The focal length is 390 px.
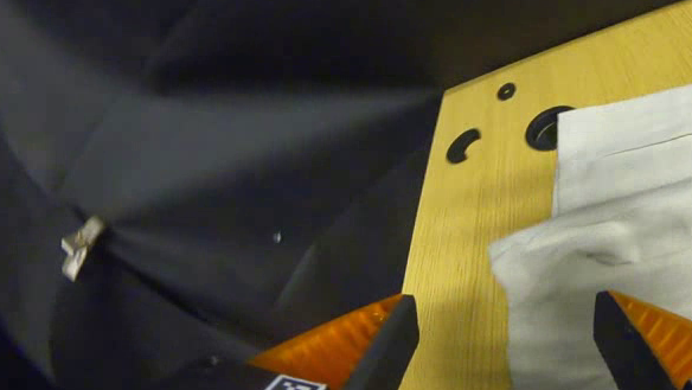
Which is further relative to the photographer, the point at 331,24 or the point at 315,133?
the point at 315,133

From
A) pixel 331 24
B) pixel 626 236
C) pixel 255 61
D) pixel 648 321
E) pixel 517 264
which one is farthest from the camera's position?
pixel 255 61

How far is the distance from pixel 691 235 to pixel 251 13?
40.2cm

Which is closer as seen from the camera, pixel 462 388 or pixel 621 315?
pixel 621 315

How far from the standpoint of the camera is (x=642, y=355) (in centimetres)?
8.2

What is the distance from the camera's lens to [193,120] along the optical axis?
447 mm

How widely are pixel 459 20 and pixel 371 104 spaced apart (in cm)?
17.4

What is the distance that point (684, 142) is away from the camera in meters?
0.169

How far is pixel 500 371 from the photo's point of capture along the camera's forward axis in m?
0.208

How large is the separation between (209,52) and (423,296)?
346 mm

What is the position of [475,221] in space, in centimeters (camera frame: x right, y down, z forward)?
(10.3, 2.6, 29.5)

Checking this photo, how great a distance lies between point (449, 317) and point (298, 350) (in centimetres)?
17.5

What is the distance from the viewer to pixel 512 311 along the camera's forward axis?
0.221m

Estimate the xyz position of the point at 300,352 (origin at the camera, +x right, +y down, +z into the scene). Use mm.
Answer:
(-20, 58, 116)

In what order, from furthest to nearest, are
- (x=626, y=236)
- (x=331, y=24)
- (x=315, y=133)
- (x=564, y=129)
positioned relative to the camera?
(x=315, y=133) > (x=331, y=24) > (x=564, y=129) > (x=626, y=236)

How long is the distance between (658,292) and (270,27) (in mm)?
396

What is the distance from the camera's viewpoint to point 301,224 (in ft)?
1.730

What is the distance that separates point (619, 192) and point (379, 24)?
27.1 centimetres

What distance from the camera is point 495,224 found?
0.278m

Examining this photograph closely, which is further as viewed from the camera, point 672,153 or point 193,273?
point 193,273

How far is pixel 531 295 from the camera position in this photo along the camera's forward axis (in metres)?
0.211

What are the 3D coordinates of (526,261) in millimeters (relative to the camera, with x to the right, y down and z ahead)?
(108, 51, 215)

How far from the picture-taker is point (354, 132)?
473 millimetres
